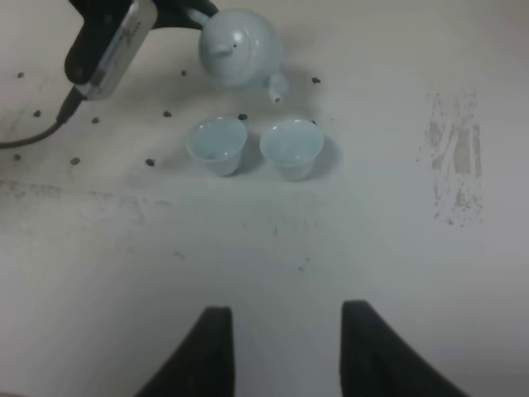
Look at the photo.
What distance lies between the blue porcelain teapot and the tips of the gripper in centimeters? 33.7 cm
